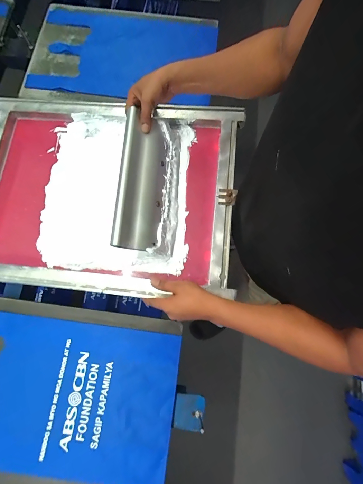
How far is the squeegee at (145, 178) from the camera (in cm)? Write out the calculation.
Edge pixels: (153, 117), (137, 250)
True size ≈ 29.4 cm
Apparent size = √((153 − 137)² + (250 − 117)²) = 134 px
Focal length ≈ 220 px
Distance from the camera = focal length × true size / apparent size = 220 × 29.4 / 134 = 48.3 cm
